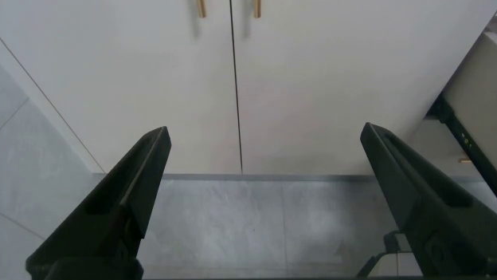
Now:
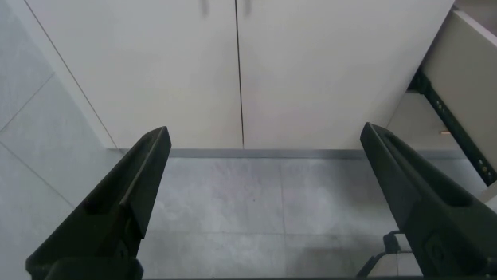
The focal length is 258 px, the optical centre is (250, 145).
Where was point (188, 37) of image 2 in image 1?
[177, 62]
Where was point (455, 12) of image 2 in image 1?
[487, 34]
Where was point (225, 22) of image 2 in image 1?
[220, 45]
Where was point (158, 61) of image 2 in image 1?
[145, 87]
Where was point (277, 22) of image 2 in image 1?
[280, 45]
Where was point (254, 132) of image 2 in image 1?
[254, 157]
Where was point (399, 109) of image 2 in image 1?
[415, 136]
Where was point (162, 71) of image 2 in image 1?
[150, 97]
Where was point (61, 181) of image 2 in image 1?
[38, 218]
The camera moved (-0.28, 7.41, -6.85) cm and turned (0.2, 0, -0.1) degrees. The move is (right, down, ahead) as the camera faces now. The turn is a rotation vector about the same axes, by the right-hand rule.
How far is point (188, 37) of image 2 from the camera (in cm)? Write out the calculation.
Match in image 1: (177, 62)
Lens distortion: small
Corrected for the turn = (177, 62) rotated by (-0.2, 0, 0.1) degrees = (177, 63)
Disparity in y = 63 - 37 = 26 px
Pixels from centre = 63 - 145 = -82 px
Depth = (focal length * move down - pixels from centre * move ahead) / disparity = (258 * 7.41 - (-82) * (-6.85)) / 26 = (1911.78 - 561.7) / 26 = 1350.08 / 26 = 51.9 cm
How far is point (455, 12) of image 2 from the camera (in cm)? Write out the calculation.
Match in image 1: (487, 34)
Lens distortion: small
Corrected for the turn = (487, 34) rotated by (-0.2, 0, 0.1) degrees = (487, 35)
Disparity in x = 487 - 455 = 32 px
Pixels from centre = 487 - 250 = 237 px
Depth = (focal length * move right - pixels from centre * move ahead) / disparity = (258 * (-0.28) - 237 * (-6.85)) / 32 = (-72.24 - (-1623.45)) / 32 = 1551.21 / 32 = 48.5 cm
